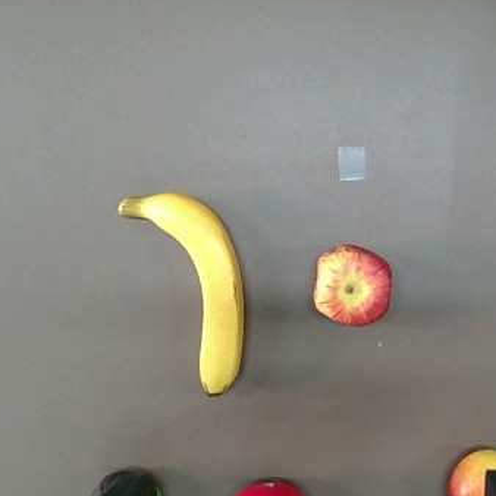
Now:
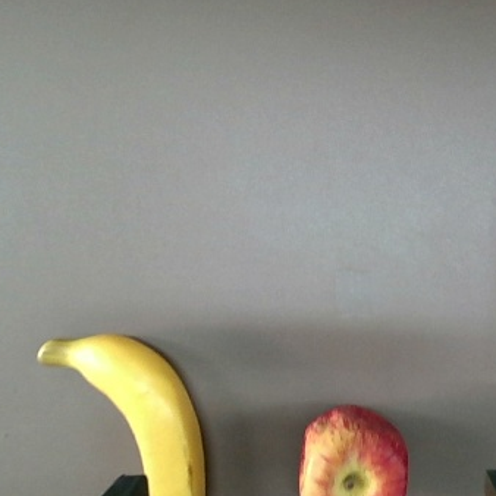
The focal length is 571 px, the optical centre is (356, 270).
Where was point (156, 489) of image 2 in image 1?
[210, 302]
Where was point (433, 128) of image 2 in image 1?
[411, 34]
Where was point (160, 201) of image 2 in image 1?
[205, 93]
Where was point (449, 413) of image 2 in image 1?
[423, 252]
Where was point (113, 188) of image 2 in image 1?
[169, 83]
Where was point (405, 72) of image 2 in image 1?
out of view
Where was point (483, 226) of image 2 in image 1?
[449, 110]
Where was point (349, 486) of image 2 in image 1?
[350, 290]
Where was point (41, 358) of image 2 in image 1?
[121, 211]
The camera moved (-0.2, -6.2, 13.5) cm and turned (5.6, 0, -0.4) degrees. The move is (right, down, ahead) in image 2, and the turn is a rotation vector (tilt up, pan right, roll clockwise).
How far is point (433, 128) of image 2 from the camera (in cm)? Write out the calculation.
Match in image 1: (411, 34)
Lens distortion: small
Without the rotation = (411, 34) rotated by (-5.6, 0, 0.4) degrees = (411, 97)
Shift in y = 97 - 128 = -31 px
Pixels from centre = 97 - 270 = -173 px
Depth = (focal length * move down - pixels from centre * move ahead) / shift = (571 * (-6.2) - (-173) * 13.5) / (-31) = (-3540.2 - (-2335.5)) / (-31) = -1204.7 / (-31) = 38.9 cm
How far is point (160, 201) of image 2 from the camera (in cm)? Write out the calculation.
Match in image 1: (205, 93)
Lens distortion: small
Without the rotation = (205, 93) rotated by (-5.6, 0, 0.4) degrees = (210, 152)
Shift in x = 210 - 160 = 50 px
Pixels from centre = 210 - 356 = -146 px
Depth = (focal length * move right - pixels from centre * move ahead) / shift = (571 * (-0.2) - (-146) * 13.5) / 50 = (-114.2 - (-1971)) / 50 = 1856.8 / 50 = 37.1 cm
